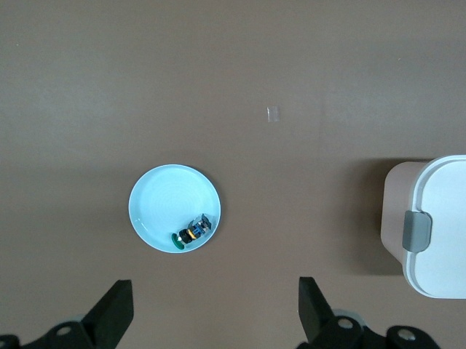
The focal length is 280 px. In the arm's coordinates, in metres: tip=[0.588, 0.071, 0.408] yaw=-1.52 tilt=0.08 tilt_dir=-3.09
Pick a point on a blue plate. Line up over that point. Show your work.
Blue plate: at (172, 194)
Going straight down, the gripper lands at: (230, 174)
Gap right in the picture ≈ -0.120 m
Gap up in the picture ≈ -0.039 m
Picture right, in the arm's axes = (cos(yaw), sin(yaw)) = (cos(-1.52), sin(-1.52)) = (0.051, -0.999)
Picture up, in the arm's axes = (-sin(yaw), cos(yaw)) = (0.999, 0.051)
Move = gap right × picture right + gap up × picture up = -0.120 × (0.051, -0.999) + (-0.039) × (0.999, 0.051) = (-0.045, 0.118) m
Goal = tip + move = (0.588, 0.071) + (-0.045, 0.118) = (0.543, 0.189) m
Distance to move = √((-0.045)² + 0.118²) = 0.126 m
Lined up already (within 0.02 m)? 0.126 ≥ 0.02, so no
